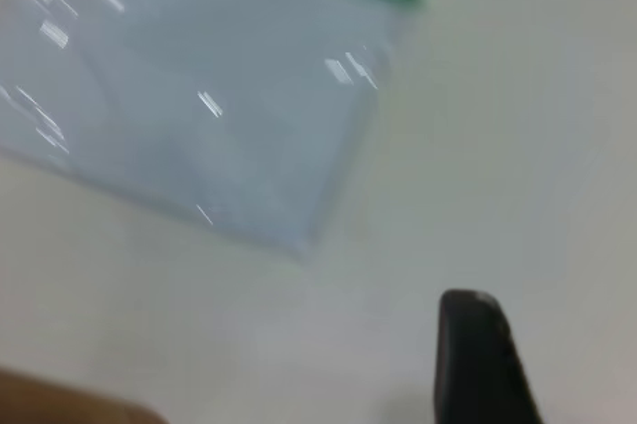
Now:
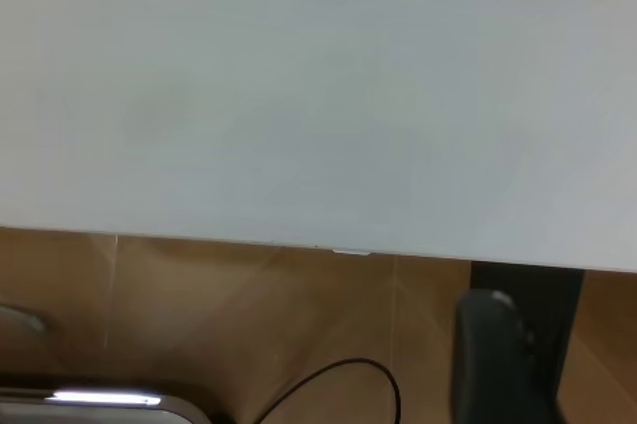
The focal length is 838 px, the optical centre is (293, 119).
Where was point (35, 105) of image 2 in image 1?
[253, 391]
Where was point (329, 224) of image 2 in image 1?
out of view
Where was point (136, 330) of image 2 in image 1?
out of view
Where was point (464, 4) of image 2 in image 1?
[580, 367]
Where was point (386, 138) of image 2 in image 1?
out of view
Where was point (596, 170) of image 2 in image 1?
out of view
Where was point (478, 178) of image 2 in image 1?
out of view
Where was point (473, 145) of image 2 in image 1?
out of view
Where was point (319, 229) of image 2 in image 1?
out of view
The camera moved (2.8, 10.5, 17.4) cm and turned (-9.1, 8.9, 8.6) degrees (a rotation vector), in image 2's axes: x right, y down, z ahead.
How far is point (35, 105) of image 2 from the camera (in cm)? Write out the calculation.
Match in image 1: (253, 391)
Lens distortion: small
With the camera's turn undone = (253, 391) rotated by (9.1, -8.9, -8.6) degrees = (156, 266)
Parallax in y = 266 - 105 = 161 px
Pixels from centre = 266 - 119 = 147 px
Depth = (focal length * move down - pixels from centre * move ahead) / parallax = (838 * 10.5 - 147 * 17.4) / 161 = (8799 - 2557.8) / 161 = 6241.2 / 161 = 38.8 cm
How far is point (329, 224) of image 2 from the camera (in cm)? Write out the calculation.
Match in image 1: out of view, so can't triangulate
Estimated depth ~ 40.2 cm
